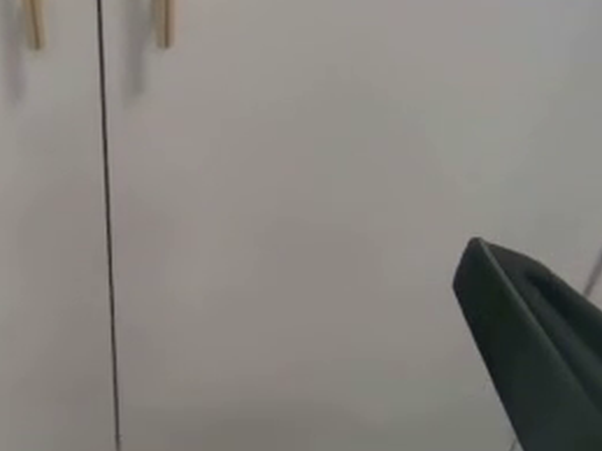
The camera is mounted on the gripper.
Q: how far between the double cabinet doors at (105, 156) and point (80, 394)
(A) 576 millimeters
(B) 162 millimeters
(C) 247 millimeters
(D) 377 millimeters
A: (C)
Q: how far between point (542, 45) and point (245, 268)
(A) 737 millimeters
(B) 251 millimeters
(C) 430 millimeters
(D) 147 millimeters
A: (B)
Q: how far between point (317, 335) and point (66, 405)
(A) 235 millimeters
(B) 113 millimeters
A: (A)
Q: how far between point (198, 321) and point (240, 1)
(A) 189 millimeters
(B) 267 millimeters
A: (B)
